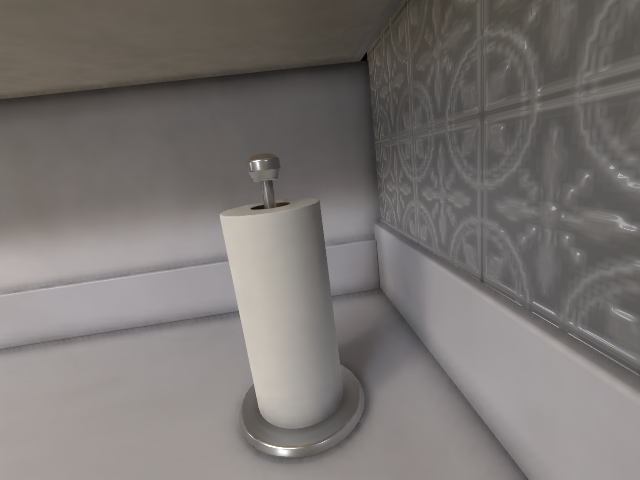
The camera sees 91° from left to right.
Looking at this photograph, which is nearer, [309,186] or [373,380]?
[373,380]

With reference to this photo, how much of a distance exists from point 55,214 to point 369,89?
2.034ft

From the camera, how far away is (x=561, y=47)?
188 millimetres

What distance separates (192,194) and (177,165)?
0.06 meters

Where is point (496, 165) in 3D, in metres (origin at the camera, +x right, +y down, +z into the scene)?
(0.147, -0.062, 0.262)

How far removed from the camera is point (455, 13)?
0.29 metres

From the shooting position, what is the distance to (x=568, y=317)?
0.693ft

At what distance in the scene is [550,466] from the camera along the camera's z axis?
0.747 feet

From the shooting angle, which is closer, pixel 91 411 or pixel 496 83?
pixel 496 83

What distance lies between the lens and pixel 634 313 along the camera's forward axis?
16.8 centimetres

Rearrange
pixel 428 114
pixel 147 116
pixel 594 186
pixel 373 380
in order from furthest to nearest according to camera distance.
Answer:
pixel 147 116, pixel 373 380, pixel 428 114, pixel 594 186

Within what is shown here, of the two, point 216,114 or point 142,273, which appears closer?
point 216,114

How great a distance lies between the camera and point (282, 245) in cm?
27.6

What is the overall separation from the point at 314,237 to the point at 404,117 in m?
0.26

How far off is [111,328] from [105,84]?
445mm

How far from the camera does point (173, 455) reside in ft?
1.06

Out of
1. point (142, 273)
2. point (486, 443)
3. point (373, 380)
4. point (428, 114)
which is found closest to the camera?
point (486, 443)

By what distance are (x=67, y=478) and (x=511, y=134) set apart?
1.692ft

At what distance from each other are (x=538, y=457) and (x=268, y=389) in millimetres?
233

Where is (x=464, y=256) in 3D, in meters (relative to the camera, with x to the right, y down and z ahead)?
(0.154, 0.018, 0.334)

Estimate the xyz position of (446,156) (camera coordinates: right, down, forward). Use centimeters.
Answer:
(13.8, -9.1, 34.1)

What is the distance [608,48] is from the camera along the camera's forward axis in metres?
0.16

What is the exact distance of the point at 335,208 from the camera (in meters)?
0.62
